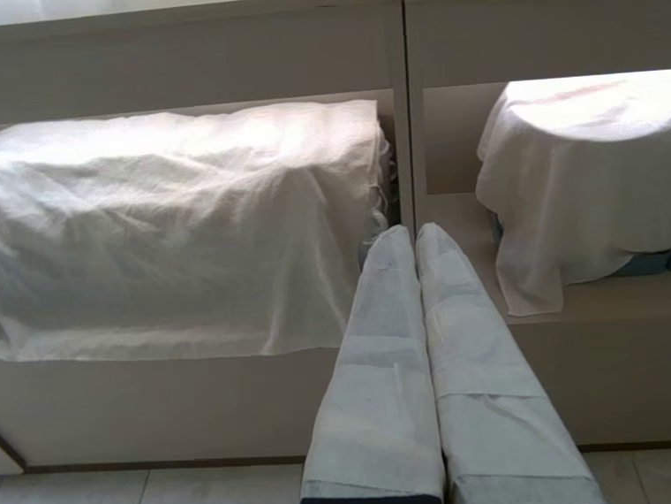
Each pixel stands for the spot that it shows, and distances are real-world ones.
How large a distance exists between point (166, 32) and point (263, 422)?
71.3cm

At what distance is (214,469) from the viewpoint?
3.879 ft

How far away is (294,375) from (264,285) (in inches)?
6.85

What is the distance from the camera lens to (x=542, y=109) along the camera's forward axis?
0.817 meters

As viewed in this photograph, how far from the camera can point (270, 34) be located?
580 mm

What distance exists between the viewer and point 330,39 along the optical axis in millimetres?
581

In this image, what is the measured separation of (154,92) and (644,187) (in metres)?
0.650

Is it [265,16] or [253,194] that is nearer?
[265,16]

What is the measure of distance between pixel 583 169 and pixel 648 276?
0.778 feet

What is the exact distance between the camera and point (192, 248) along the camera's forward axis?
893 millimetres

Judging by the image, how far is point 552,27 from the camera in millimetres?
558

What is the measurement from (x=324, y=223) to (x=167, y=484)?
0.693m

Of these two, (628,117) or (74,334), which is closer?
(628,117)

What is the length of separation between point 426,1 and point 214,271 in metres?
0.517

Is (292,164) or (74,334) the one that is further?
(74,334)

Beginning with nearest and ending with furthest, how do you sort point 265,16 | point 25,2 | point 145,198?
point 265,16 < point 25,2 < point 145,198

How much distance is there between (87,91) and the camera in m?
0.633

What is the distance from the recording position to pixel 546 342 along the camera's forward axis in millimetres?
880

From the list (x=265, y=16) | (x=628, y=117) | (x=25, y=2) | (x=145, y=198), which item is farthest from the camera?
(x=145, y=198)

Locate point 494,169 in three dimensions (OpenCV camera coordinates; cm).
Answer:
(24.5, -12.6, 87.5)

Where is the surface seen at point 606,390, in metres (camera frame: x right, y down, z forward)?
(0.466, 0.238, 0.955)

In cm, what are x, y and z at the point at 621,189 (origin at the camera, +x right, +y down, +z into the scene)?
(40.3, -8.7, 79.1)

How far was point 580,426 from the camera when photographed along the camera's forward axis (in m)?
1.030
